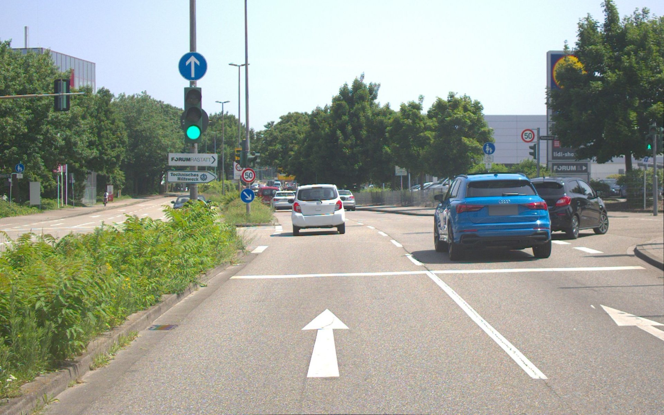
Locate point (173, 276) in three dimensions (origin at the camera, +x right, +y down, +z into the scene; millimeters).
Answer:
(-1867, 871, 14160)

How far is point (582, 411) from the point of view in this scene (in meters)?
7.75

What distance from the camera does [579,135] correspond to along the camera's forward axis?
48.7 meters

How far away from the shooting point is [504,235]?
2094 centimetres

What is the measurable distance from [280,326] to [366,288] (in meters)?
4.11

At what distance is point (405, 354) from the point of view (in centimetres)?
1037

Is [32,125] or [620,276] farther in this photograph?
[32,125]

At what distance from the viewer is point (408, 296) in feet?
50.7

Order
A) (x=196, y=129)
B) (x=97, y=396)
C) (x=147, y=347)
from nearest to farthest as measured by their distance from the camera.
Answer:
(x=97, y=396), (x=147, y=347), (x=196, y=129)

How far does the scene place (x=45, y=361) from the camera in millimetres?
8559

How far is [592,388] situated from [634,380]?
50 cm

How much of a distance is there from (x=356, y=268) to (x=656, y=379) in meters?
11.7

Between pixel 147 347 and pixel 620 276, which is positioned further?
pixel 620 276

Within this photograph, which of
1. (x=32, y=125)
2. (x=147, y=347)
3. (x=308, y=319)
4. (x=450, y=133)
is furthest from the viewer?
(x=32, y=125)

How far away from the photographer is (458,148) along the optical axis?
66.4 m

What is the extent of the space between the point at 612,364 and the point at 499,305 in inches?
173

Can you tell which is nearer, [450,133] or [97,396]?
[97,396]

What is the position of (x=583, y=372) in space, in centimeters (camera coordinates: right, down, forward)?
(200, 133, 935)

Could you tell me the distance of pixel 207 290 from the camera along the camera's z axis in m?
17.2

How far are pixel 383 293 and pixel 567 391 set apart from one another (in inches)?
302

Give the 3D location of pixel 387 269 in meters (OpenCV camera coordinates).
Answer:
(0.97, 1.12, 20.15)

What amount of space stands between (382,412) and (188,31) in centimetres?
1743

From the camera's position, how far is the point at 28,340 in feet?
28.0
